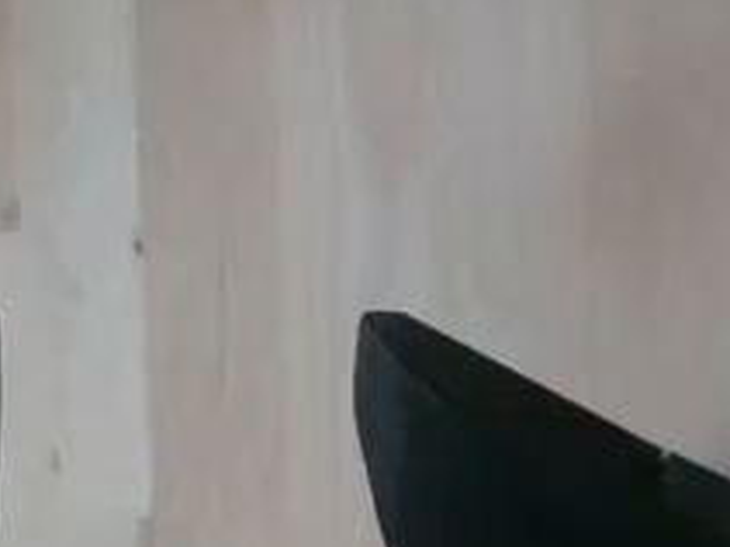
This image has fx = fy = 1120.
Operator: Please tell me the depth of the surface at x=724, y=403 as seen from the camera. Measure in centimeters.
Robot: 34.9
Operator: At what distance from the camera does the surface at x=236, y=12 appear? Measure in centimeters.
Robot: 36.1
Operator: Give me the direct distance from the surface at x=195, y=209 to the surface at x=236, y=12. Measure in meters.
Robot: 0.066
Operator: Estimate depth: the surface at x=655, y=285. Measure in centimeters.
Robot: 34.8
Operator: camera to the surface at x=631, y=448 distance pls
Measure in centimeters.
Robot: 8.3
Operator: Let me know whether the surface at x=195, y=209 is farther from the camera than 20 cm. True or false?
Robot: True.
